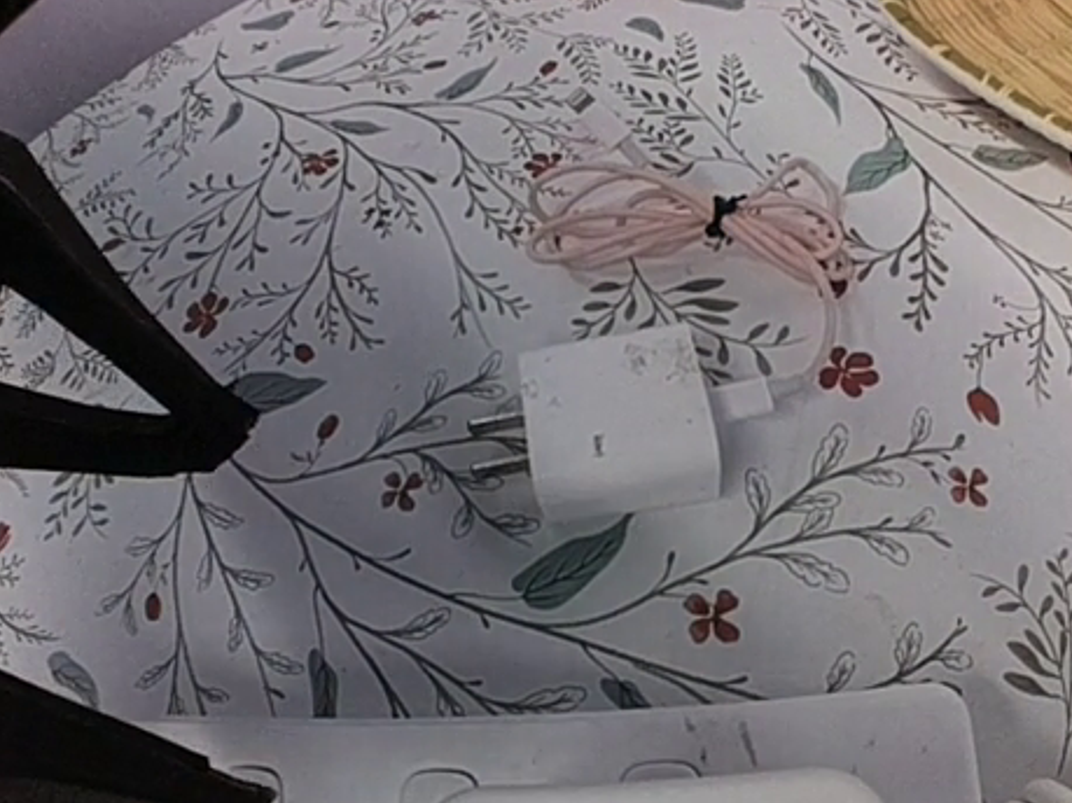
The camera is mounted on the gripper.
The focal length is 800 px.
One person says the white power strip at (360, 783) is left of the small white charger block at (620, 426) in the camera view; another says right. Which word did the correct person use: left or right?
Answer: left
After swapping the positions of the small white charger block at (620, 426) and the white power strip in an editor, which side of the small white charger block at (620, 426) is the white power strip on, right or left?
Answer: right
